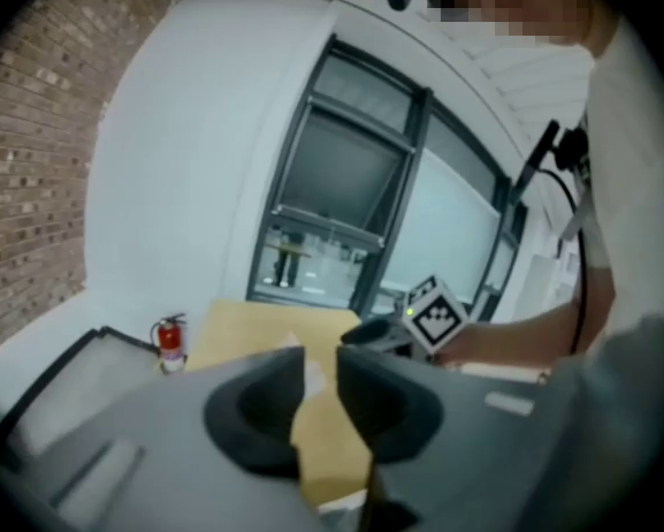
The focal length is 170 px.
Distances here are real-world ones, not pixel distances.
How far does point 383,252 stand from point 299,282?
678 mm

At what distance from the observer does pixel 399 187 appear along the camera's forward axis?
1.208 meters

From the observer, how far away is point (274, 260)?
1.188m

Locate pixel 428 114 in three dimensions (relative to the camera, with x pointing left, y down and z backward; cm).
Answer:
(-83.4, -125.4, -107.5)

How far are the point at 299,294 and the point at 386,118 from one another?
1.604 m

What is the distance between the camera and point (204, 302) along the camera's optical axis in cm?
78.3

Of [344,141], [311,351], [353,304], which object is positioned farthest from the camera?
[353,304]

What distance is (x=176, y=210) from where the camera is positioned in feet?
2.045

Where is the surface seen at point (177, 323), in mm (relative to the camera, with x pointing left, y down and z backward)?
(809, 312, -702)

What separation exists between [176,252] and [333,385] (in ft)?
2.956

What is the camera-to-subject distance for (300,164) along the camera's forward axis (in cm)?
102.5

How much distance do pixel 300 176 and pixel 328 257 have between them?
1.980 feet

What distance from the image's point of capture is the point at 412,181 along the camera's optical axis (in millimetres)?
1199

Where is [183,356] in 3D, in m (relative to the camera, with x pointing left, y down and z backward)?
(0.816, 0.516, -0.715)

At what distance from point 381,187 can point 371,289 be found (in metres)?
0.796

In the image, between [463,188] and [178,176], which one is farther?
[463,188]

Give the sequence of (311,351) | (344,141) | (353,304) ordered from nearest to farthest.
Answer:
(311,351) → (344,141) → (353,304)

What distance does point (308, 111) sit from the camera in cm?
88.4

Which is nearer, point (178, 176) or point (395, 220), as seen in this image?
point (178, 176)

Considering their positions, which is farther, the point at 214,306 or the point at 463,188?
the point at 463,188

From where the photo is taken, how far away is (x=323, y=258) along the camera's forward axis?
1.287 metres

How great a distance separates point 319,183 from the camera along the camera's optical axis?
110.1cm

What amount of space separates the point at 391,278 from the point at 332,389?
1223 millimetres
